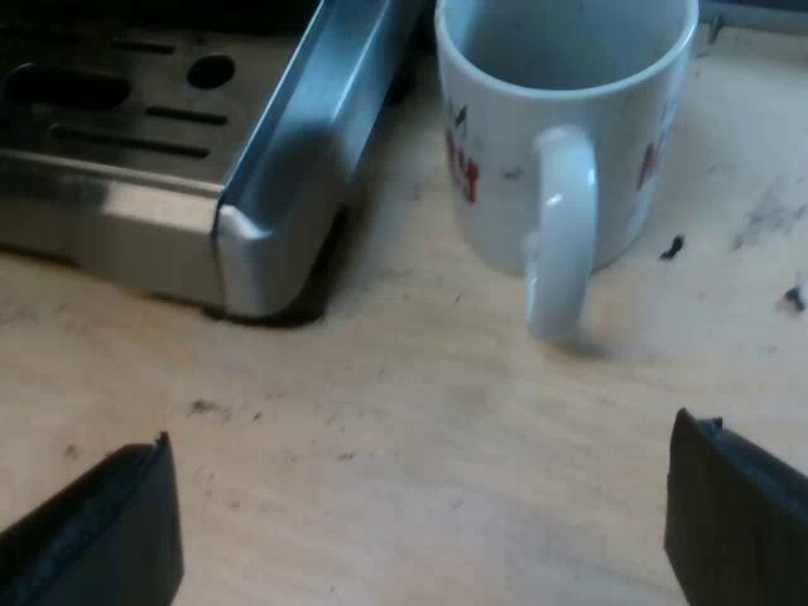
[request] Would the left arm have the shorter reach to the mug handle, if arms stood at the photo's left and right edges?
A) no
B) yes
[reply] A) no
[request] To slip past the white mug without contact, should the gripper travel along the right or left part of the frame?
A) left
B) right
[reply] A) left
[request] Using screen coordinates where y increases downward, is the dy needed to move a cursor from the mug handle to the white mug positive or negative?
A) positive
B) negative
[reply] B) negative
